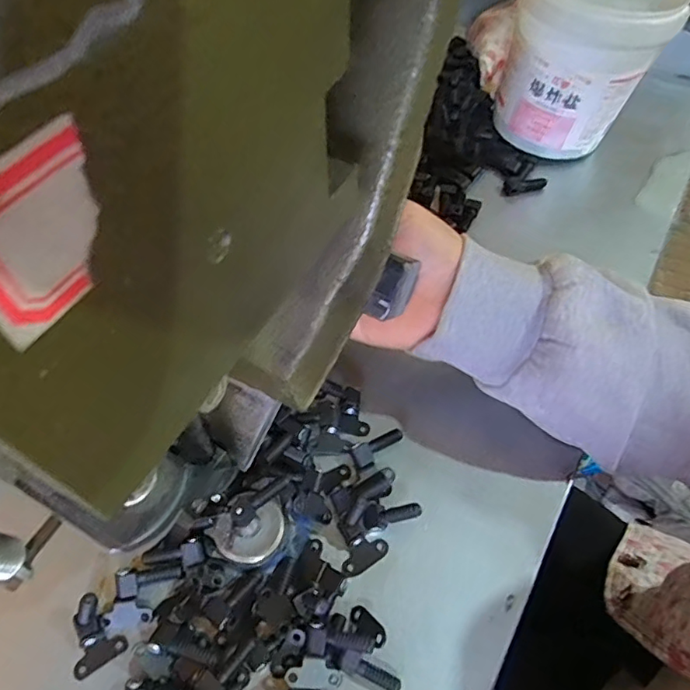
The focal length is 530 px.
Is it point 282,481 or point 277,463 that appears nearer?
point 282,481

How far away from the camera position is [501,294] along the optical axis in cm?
30.2

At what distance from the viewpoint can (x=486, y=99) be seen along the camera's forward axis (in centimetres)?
50.6

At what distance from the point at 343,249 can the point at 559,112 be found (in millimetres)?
380

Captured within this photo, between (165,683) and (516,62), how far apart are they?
512mm

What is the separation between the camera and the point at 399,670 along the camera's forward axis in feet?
0.925

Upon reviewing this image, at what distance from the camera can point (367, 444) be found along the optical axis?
1.110 ft

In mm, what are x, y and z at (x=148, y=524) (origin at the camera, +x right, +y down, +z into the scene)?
(-47, 43, 123)

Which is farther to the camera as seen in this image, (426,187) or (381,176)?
(426,187)

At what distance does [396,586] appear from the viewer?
1.002 ft

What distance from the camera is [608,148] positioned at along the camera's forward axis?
49.1cm

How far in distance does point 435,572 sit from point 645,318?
0.185 metres

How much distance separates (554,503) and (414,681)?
0.430 ft

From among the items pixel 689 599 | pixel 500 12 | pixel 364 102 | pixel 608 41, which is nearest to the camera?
pixel 364 102

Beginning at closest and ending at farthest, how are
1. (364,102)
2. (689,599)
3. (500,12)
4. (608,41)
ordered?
(364,102) → (689,599) → (608,41) → (500,12)

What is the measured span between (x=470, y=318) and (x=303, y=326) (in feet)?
0.511

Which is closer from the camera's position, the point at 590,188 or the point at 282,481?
the point at 282,481

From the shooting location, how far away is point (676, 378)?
0.303 meters

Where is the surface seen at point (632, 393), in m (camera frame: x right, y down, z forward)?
(0.157, 0.027, 0.295)

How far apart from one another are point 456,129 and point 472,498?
336 millimetres

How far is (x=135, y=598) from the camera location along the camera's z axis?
0.954ft

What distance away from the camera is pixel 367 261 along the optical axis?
0.163 metres

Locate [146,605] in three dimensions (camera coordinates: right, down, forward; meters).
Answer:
(-0.112, 0.147, 0.291)
